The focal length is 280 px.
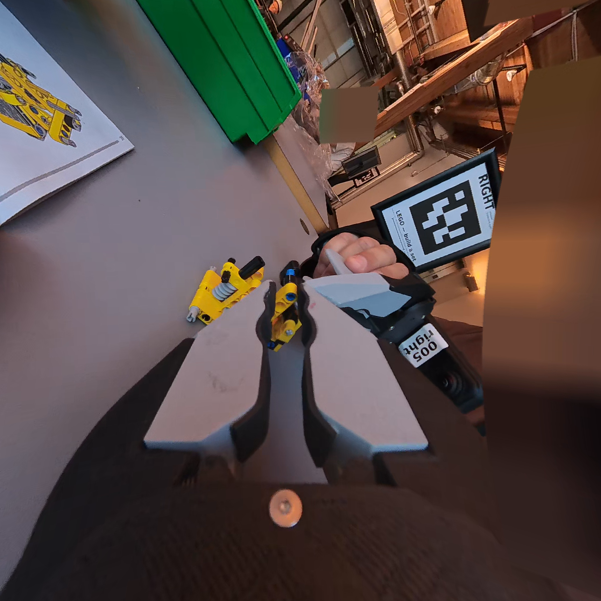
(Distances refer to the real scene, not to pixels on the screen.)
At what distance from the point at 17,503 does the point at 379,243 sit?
0.274 metres

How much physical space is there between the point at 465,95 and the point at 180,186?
639.6 centimetres

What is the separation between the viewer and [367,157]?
2.543 metres

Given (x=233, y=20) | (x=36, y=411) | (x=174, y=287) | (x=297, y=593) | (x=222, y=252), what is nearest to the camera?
(x=297, y=593)

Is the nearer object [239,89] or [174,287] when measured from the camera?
[174,287]

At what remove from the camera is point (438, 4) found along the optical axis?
464.2cm

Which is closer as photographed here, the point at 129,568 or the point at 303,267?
the point at 129,568

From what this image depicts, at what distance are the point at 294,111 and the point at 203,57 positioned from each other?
73.3 centimetres

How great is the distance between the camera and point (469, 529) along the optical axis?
49 millimetres

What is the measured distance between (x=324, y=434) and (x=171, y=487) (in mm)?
35

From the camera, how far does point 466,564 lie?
4.3cm

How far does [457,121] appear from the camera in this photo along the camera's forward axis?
5.198 meters

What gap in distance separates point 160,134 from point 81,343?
0.197 meters

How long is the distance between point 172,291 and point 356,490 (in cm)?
14.4

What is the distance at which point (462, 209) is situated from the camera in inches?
31.10

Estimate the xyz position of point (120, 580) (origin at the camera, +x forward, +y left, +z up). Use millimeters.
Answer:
(39, 27, -42)

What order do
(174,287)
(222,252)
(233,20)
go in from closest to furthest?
(174,287) < (222,252) < (233,20)

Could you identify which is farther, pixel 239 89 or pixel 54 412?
pixel 239 89

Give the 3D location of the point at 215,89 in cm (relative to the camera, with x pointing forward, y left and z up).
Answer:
(34.6, 10.4, 25.3)

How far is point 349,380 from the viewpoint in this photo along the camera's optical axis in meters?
0.080

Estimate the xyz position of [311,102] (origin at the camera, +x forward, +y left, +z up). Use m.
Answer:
(0.807, -0.027, 0.546)

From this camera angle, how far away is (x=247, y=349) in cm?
9.0

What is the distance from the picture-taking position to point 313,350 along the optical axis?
9.0 centimetres
